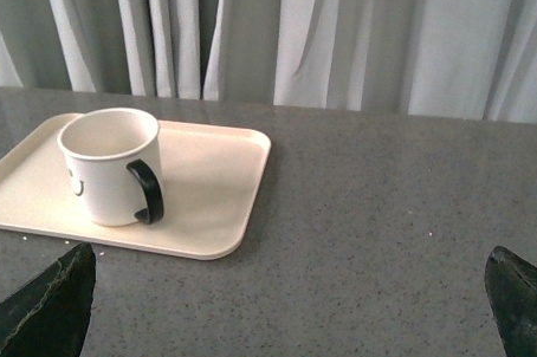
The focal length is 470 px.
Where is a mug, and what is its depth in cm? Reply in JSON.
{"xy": [112, 166], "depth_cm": 42.1}
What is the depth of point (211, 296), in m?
0.394
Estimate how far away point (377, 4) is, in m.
0.585
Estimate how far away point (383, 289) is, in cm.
39.8
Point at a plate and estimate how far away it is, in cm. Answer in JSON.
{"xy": [211, 185], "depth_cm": 52.6}
